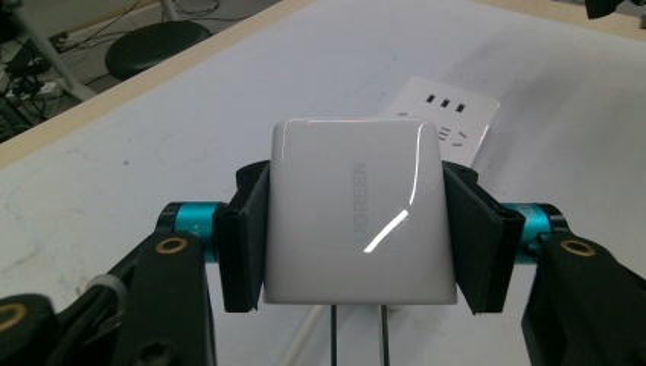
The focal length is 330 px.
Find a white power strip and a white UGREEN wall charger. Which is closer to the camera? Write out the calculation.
White power strip: at (460, 110), depth ≈ 29.6 cm
White UGREEN wall charger: at (360, 244), depth ≈ 9.0 cm
Compare the depths: 9.0 < 29.6
Closer: white UGREEN wall charger
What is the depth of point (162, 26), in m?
1.003
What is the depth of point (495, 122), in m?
0.328
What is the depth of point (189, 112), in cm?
36.3
